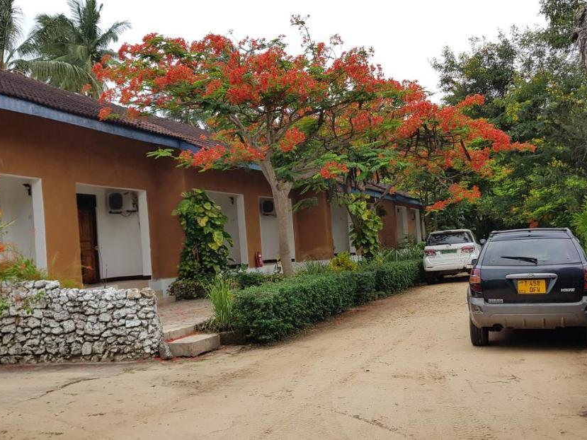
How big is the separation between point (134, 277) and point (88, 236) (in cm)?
146

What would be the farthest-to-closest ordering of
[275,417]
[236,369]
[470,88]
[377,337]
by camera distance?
[470,88]
[377,337]
[236,369]
[275,417]

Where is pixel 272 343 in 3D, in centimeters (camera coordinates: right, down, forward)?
(-31, 189, 1042)

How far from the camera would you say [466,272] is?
2036 centimetres

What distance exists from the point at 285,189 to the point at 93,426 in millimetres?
8217

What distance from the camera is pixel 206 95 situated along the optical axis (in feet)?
38.4

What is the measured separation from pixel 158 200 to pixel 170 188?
1.43 feet

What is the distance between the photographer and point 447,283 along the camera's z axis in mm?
20485

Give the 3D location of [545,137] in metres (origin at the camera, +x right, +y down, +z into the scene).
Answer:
(8.74, -2.86, 23.28)

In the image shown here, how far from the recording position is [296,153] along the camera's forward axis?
14.5m

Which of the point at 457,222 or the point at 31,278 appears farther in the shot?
the point at 457,222

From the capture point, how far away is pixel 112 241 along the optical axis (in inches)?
663

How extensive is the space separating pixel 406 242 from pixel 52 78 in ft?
62.1

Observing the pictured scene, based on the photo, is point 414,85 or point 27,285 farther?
point 414,85

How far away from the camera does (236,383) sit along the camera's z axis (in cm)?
783

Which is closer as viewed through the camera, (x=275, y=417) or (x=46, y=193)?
(x=275, y=417)

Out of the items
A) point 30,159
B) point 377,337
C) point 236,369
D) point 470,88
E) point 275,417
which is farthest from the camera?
point 470,88

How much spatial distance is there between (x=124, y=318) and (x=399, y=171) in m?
9.43

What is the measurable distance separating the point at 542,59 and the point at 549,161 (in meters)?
4.51

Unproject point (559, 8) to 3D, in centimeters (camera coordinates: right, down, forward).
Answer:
(635, -507, 1603)

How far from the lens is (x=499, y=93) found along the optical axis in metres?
28.5

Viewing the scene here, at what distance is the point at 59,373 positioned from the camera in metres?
8.87

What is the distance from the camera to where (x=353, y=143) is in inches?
607
